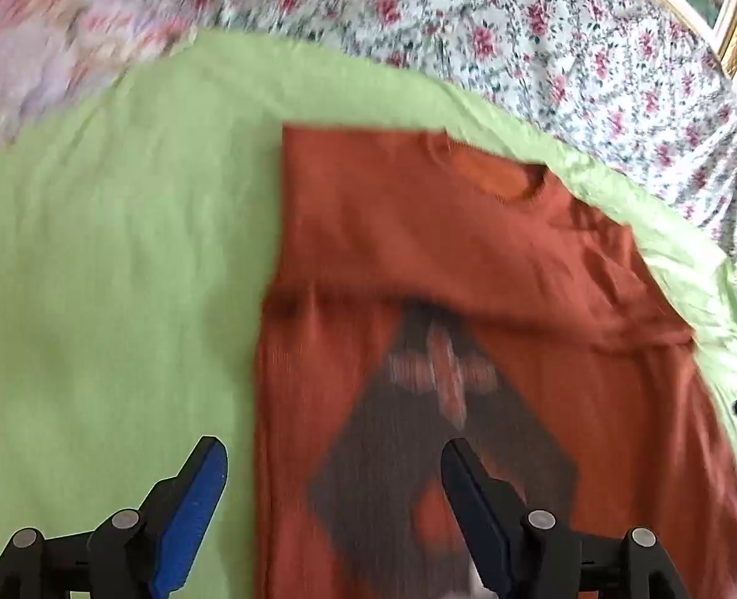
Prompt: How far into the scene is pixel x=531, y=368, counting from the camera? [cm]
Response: From where the picture was taken, pixel x=531, y=368 is about 21.4 cm away.

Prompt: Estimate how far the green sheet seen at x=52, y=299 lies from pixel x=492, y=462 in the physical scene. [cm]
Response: The distance separating pixel x=492, y=462 and the green sheet seen at x=52, y=299 is roughly 23.4 cm.

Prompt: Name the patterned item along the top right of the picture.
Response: White fabric with a floral print

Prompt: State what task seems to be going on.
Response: A gripper appears to be folding a sweater on a bed.

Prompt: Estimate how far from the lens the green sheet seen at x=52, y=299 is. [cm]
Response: The green sheet seen at x=52, y=299 is at a depth of 14.4 cm.

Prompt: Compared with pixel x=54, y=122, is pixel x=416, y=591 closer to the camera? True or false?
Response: true

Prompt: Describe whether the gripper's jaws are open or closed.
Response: The gripper's jaws are open, with a wide gap between them.

